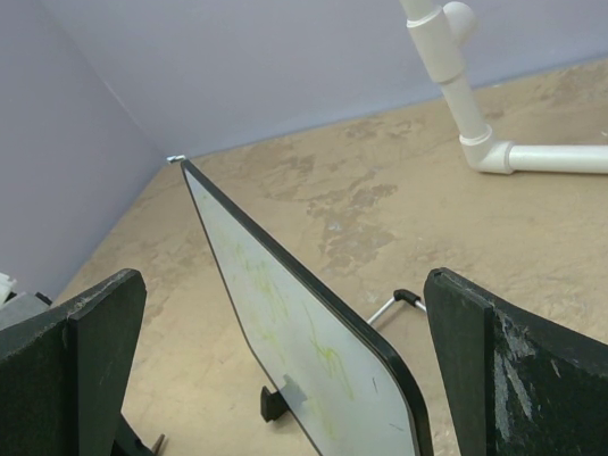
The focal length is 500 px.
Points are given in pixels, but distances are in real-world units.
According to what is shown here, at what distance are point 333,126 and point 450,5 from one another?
358 millimetres

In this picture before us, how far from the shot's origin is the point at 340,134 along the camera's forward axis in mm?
759

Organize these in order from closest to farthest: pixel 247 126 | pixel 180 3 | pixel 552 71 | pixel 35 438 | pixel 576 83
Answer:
pixel 35 438, pixel 576 83, pixel 552 71, pixel 180 3, pixel 247 126

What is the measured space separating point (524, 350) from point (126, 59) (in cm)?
97.8

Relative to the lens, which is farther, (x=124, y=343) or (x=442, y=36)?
(x=442, y=36)

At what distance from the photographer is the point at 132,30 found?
2.845 ft

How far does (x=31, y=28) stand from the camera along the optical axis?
2.876 feet

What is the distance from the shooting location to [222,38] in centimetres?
80.8

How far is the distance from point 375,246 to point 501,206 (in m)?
0.134

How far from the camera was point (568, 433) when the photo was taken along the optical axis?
76 mm

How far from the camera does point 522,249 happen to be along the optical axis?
17.46 inches

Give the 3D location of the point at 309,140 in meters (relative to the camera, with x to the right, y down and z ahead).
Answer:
(0.009, -0.141, 0.797)

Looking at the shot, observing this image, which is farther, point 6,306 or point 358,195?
point 358,195

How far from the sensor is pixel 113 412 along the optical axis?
120mm

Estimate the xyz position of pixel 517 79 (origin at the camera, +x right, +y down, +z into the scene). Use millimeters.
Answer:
(273, -191, 635)

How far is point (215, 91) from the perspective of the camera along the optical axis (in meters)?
0.897

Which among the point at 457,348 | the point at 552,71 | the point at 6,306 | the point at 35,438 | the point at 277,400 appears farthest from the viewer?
the point at 552,71

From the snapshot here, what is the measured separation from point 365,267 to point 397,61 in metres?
0.352

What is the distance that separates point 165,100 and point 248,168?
265 millimetres

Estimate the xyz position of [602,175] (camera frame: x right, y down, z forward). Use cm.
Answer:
(27.4, -4.8, 45.7)

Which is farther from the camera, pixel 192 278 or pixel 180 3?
pixel 180 3

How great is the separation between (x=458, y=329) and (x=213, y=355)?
18.13 inches

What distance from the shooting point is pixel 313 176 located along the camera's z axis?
715 millimetres
